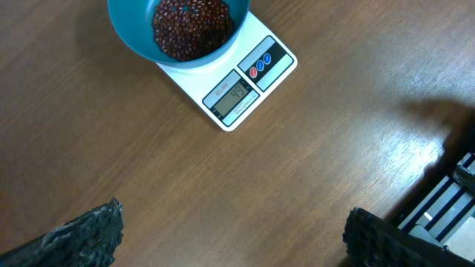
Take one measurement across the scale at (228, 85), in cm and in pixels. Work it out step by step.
Real span ~ 15.4 cm
Edge pixels: (192, 100), (266, 26)
Apparent span = sqrt((266 - 192)**2 + (100 - 26)**2) = 105 px
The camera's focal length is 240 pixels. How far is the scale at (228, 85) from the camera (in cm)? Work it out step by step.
Depth = focal length * real span / apparent span = 240 * 15.4 / 105 = 35.2 cm
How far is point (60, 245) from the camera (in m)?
0.063
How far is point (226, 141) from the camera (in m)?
0.365
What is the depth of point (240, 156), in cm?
36.3
